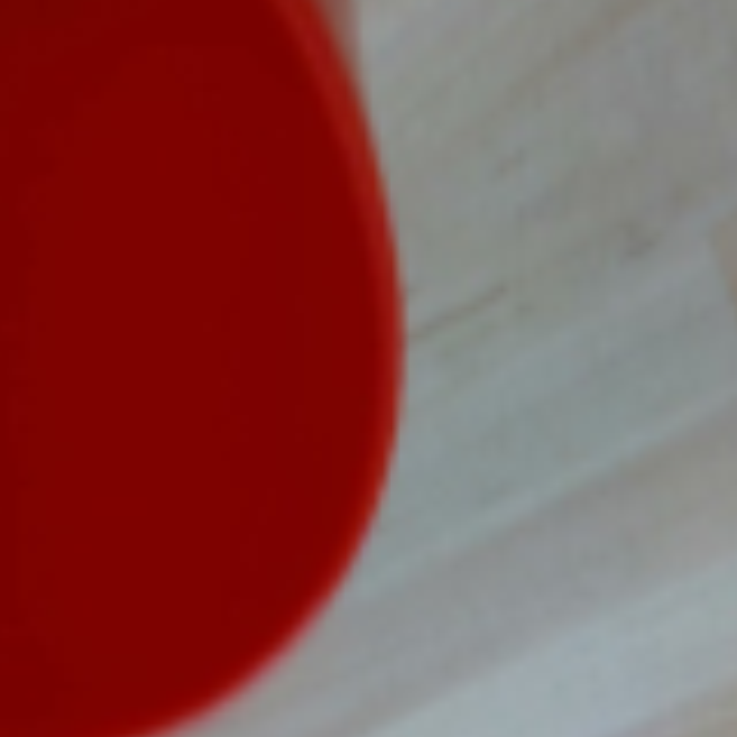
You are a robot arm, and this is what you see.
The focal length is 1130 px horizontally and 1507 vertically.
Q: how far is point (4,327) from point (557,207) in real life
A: 93 mm
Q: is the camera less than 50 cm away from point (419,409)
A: Yes
